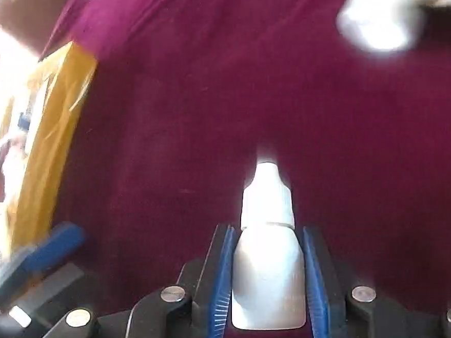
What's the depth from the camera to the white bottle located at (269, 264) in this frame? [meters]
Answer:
Close to 0.100 meters.
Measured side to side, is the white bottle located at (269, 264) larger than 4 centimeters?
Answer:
no
